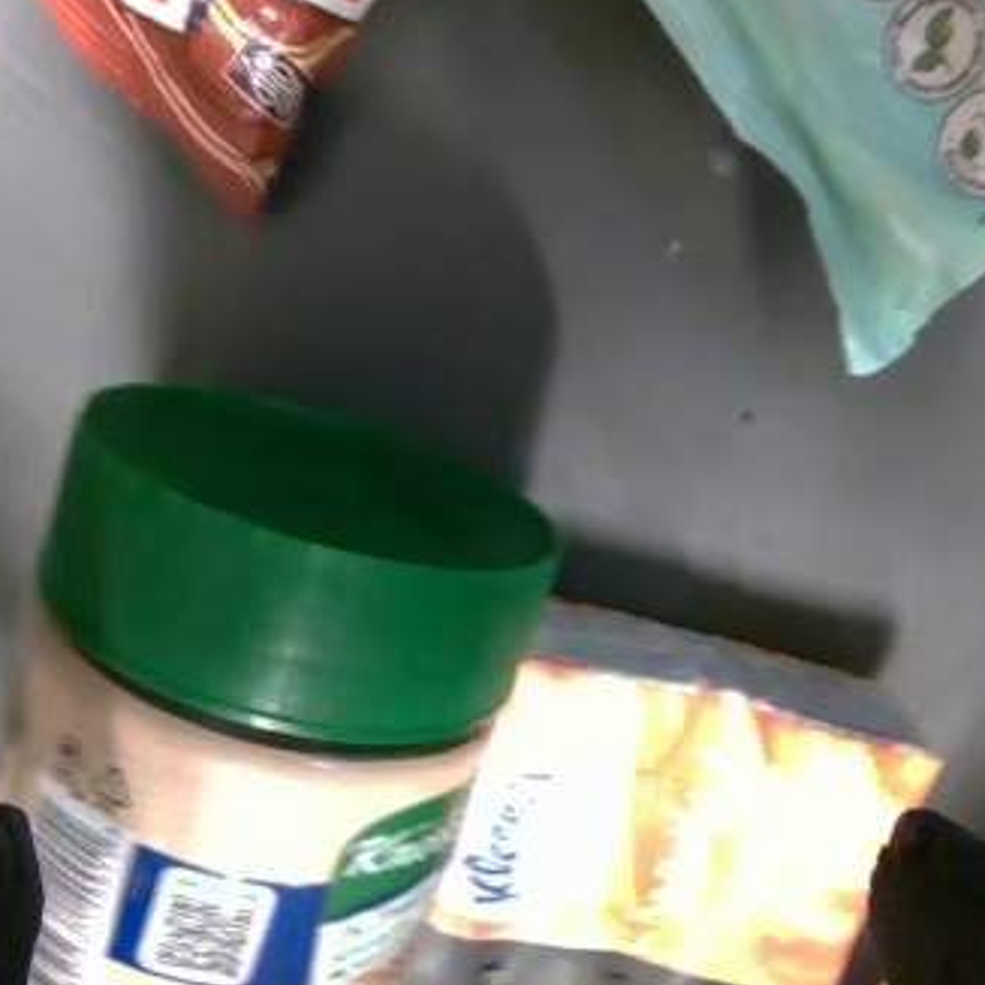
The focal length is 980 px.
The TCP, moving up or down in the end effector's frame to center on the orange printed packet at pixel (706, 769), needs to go 3.1 centimetres down.
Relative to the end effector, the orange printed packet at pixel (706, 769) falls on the right.
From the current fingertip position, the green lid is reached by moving 1.5 centimetres to the left, 2.1 centimetres up and 2.0 centimetres forward.
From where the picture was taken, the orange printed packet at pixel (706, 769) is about 15.3 centimetres away.
